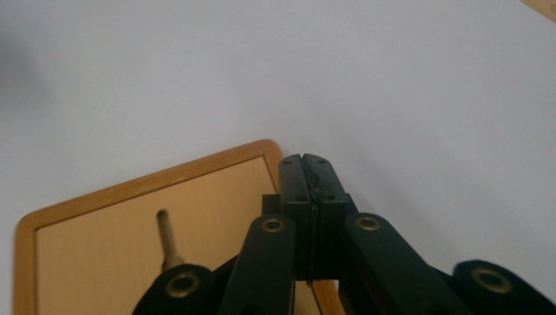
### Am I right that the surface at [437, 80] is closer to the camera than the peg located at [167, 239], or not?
no

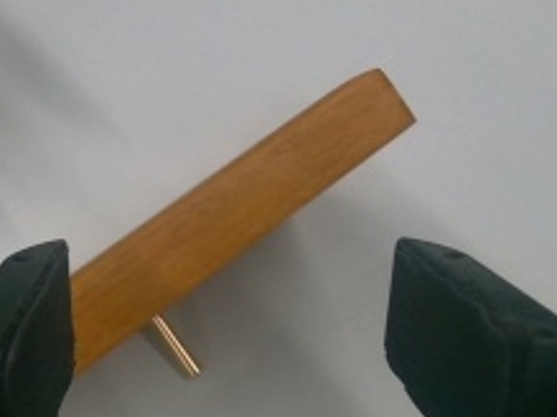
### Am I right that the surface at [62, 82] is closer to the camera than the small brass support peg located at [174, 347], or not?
no

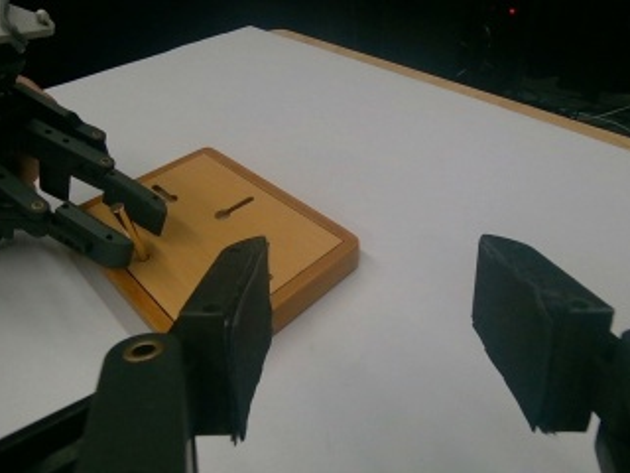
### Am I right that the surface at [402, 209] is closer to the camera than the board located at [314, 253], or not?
no

